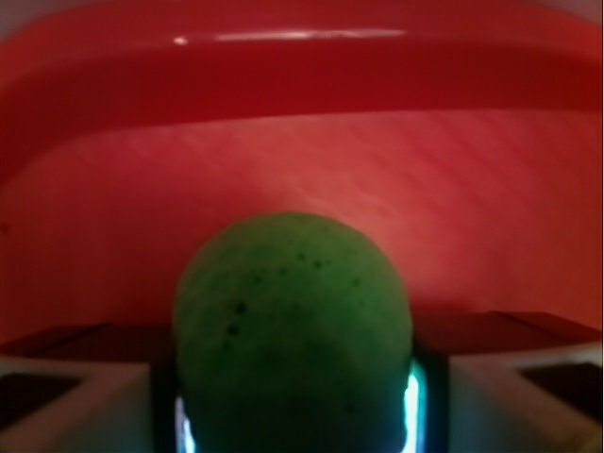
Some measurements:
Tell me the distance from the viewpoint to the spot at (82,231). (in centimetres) 6.9
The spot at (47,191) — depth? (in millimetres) 67
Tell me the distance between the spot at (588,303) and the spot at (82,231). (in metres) 0.137
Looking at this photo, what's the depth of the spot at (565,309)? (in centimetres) 8.1
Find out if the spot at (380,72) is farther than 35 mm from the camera Yes
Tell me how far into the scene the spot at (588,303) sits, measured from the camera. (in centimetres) 8.1
